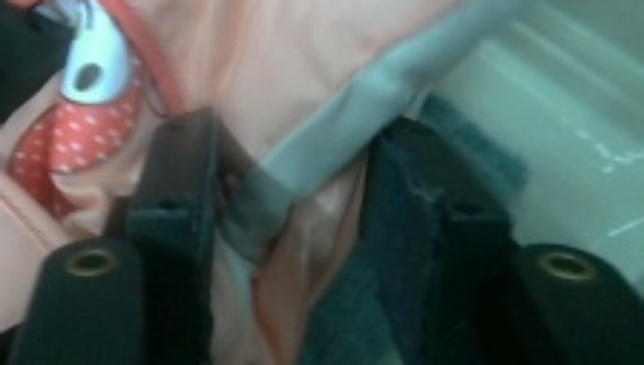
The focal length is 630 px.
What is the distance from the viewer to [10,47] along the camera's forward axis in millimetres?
94

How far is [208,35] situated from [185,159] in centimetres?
2.2

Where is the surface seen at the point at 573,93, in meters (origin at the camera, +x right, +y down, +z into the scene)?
(0.077, -0.028, 0.205)

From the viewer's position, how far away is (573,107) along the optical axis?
0.204 metres

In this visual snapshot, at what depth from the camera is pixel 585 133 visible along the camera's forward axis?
20.1 cm

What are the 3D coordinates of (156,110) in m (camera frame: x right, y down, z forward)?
(-0.026, -0.011, 0.094)

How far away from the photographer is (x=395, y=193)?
3.50 inches

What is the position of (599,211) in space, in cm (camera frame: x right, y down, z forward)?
(7.8, 0.8, 19.3)

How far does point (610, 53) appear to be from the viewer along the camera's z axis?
207 millimetres

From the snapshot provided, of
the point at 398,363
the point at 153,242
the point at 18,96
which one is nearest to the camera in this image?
the point at 153,242

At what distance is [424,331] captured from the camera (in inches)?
3.20

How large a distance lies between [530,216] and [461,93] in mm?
44

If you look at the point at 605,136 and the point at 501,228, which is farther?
the point at 605,136

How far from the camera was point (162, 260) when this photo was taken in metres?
0.071

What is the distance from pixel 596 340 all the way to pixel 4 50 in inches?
3.45

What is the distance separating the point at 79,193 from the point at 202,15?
33 mm

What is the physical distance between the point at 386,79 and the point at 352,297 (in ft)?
0.362

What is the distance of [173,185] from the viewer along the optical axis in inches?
3.01

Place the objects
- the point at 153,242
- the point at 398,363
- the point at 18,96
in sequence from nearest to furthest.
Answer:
the point at 153,242, the point at 18,96, the point at 398,363

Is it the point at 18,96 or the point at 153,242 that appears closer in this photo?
the point at 153,242

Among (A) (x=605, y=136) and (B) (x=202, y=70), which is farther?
(A) (x=605, y=136)

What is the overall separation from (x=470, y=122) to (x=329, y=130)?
121 mm

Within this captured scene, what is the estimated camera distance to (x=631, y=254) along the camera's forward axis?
0.190 m
